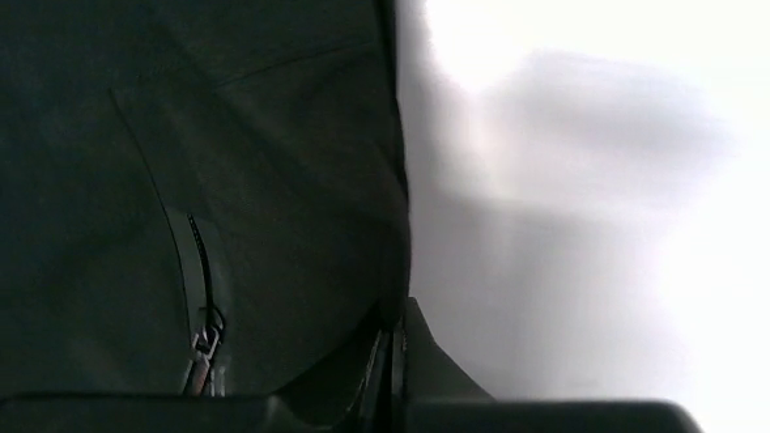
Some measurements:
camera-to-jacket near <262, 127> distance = 16 cm
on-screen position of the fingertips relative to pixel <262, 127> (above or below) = below
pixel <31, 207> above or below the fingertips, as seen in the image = above
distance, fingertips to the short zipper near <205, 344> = 9 cm
